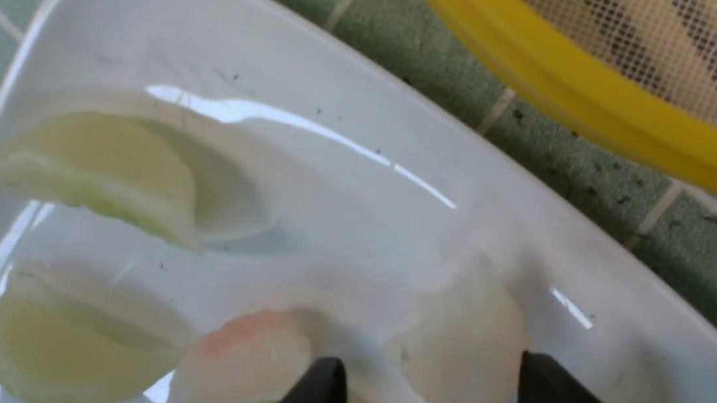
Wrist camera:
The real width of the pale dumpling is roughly 3.7cm.
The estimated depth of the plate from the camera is 16.0cm.
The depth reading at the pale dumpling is 16.2cm.
